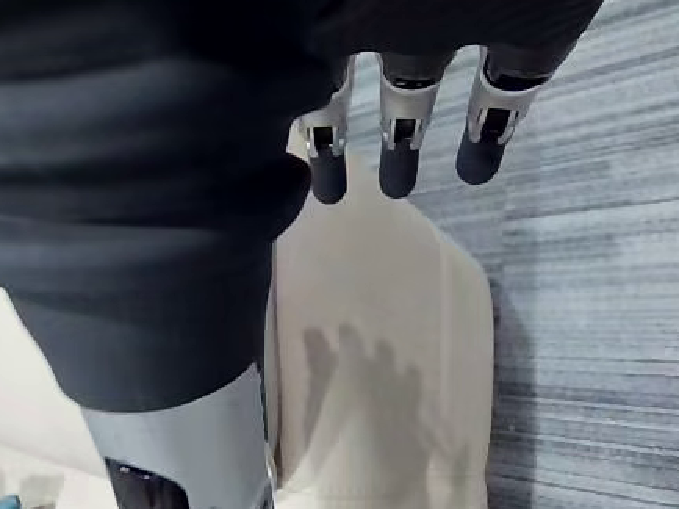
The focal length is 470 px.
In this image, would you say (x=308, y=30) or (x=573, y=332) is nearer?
(x=308, y=30)

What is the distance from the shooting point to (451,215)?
0.717 m

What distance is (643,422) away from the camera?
20.62 inches

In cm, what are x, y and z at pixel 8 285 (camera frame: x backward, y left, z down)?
(-5.3, 3.8, 0.4)

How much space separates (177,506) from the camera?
66 millimetres

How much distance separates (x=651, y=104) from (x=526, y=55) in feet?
2.069

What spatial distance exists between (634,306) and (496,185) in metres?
0.238

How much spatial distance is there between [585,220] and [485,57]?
558 millimetres

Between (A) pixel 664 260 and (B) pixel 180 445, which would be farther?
(A) pixel 664 260

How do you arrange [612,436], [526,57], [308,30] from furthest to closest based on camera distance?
[612,436] > [526,57] > [308,30]

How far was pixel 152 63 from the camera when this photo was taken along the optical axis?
44 millimetres

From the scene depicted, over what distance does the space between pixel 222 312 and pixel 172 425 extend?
0.055ft

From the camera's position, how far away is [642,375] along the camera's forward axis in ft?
1.761

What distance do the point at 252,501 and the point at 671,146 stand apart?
0.674m

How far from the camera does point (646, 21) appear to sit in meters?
0.638

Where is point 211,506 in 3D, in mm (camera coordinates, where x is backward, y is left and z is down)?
(-68, 19, 38)

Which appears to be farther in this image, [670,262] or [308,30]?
[670,262]

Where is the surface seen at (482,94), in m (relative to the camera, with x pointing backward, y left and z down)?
(-0.143, -0.042, -0.046)

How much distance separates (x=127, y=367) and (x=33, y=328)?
13 mm

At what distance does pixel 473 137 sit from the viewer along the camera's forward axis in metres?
0.164

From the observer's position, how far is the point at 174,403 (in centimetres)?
6.0

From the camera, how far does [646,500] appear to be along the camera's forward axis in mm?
502

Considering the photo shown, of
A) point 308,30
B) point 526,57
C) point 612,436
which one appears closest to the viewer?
point 308,30
